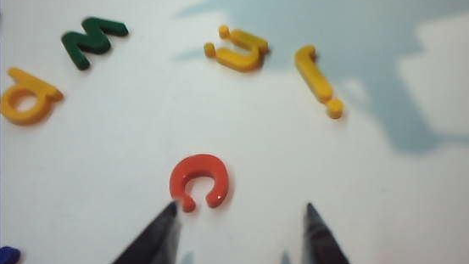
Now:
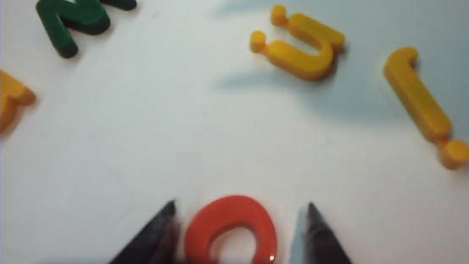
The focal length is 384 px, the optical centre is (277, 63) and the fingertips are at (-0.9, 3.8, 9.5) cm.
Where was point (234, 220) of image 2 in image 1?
[199, 169]
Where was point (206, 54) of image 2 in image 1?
[175, 61]
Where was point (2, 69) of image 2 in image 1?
[40, 78]
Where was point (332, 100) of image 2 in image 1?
[260, 84]
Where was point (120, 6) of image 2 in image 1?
[117, 34]
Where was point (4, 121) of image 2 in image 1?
[43, 111]
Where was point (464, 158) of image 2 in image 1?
[340, 109]
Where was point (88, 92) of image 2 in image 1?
[97, 90]
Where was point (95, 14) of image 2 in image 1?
[100, 40]
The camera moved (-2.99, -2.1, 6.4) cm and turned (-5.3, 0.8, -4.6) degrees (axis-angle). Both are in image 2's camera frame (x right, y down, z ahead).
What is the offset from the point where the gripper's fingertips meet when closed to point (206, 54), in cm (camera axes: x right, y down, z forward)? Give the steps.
Same point in image 1: (175, 61)
Lens distortion: small
With the camera's turn undone = (175, 61) rotated by (5.3, -0.8, 4.6) degrees = (171, 17)
Shift in y = 17 − 54 = -37 px
Pixels from centre = 17 − 63 = -46 px
Depth = (focal length × move down − pixels from centre × move ahead) / shift = (384 × (-2.1) − (-46) × 6.4) / (-37) = (-806.4 − (-294.4)) / (-37) = -512 / (-37) = 13.8 cm
Right of the camera = (x − centre x) × depth / focal length = (206 − 277) × 13.8 / 384 = -2.6 cm
Down from the camera = (y − centre y) × depth / focal length = (54 − 63) × 13.8 / 384 = -0.3 cm
From the fingertips = (right, down, depth) − fingertips = (-2.6, -0.3, 13.8) − (-0.9, 3.8, 9.5) = (-1.7, -4.1, 4.3) cm
Between the fingers? no
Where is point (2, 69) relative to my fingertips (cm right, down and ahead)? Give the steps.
Same point in image 1: (40, 78)
Lens distortion: small
With the camera's turn undone = (40, 78) rotated by (5.3, -0.8, 4.6) degrees = (33, 23)
Shift in y = 23 − 69 = -46 px
Pixels from centre = 23 − 63 = -40 px
Depth = (focal length × move down − pixels from centre × move ahead) / shift = (384 × (-2.1) − (-40) × 6.4) / (-46) = (-806.4 − (-256)) / (-46) = -550.4 / (-46) = 12.0 cm
Right of the camera = (x − centre x) × depth / focal length = (2 − 277) × 12.0 / 384 = -8.6 cm
Down from the camera = (y − centre y) × depth / focal length = (69 − 63) × 12.0 / 384 = 0.2 cm
From the fingertips = (right, down, depth) − fingertips = (-8.6, 0.2, 12.0) − (-0.9, 3.8, 9.5) = (-7.7, -3.6, 2.5) cm
Between the fingers? no
